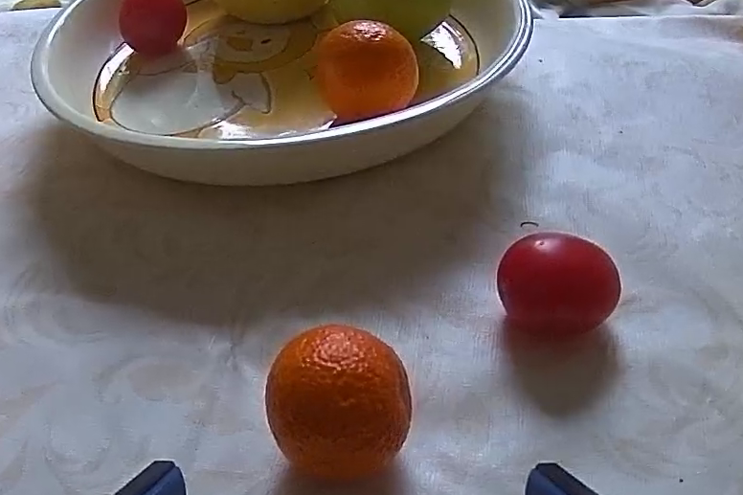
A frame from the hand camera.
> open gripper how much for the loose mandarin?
1.3 in
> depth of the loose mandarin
5.9 in
